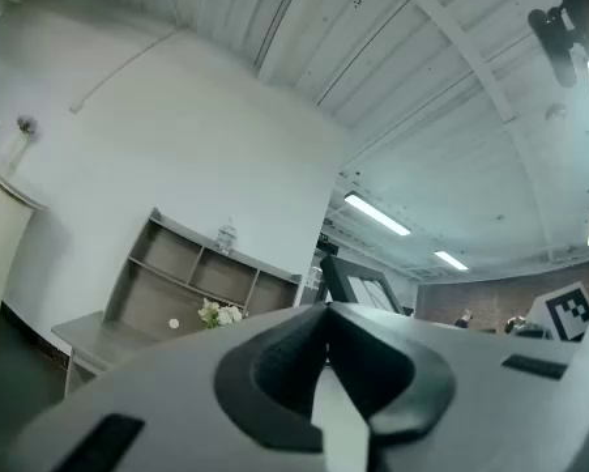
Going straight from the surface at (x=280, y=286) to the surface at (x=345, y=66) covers 1.81m.
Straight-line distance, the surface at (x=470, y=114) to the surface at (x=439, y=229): 2.31m.
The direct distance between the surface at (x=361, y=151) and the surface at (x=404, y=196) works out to 1.04m.
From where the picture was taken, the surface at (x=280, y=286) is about 1.24m away.
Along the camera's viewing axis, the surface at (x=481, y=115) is 1.09m out.
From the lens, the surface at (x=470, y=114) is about 1.13m away.
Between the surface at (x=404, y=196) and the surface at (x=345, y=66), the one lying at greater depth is the surface at (x=404, y=196).
